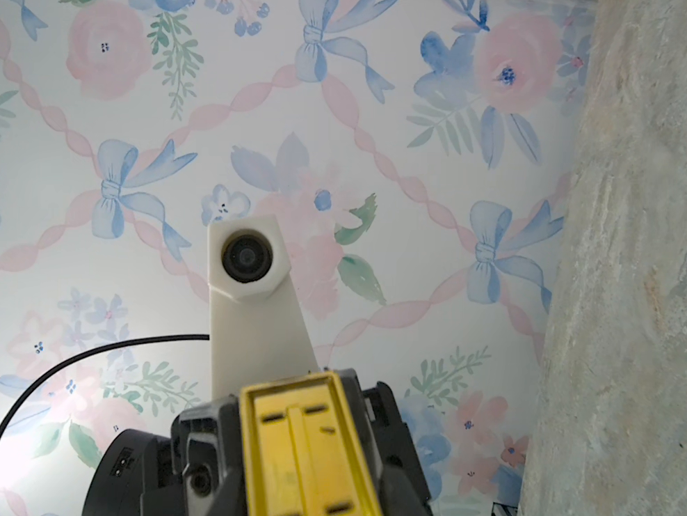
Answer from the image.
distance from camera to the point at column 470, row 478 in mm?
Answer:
about 705 mm
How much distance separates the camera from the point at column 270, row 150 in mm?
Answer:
about 698 mm
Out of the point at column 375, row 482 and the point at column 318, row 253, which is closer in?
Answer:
the point at column 375, row 482
